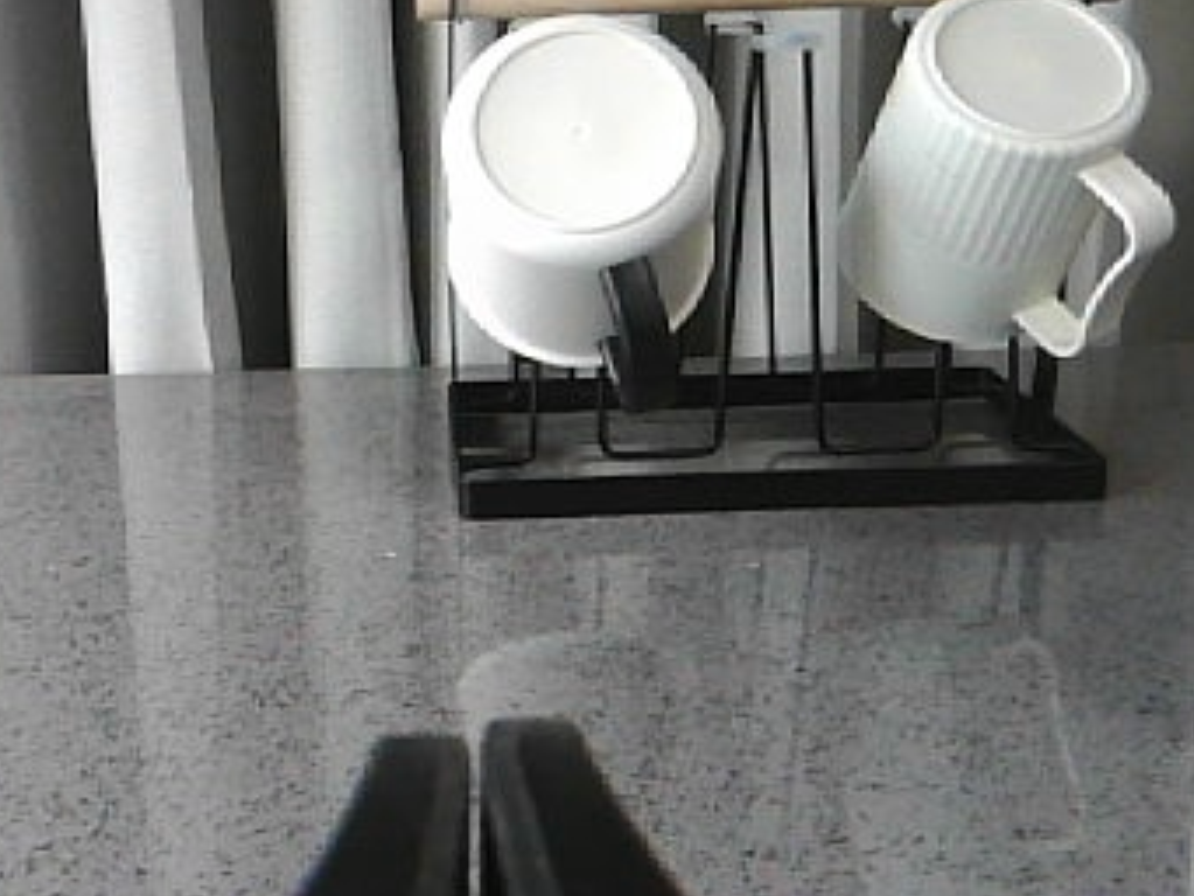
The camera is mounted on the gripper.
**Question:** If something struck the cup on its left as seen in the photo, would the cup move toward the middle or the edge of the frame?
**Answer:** The edge.

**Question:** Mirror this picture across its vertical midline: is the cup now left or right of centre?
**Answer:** Left.

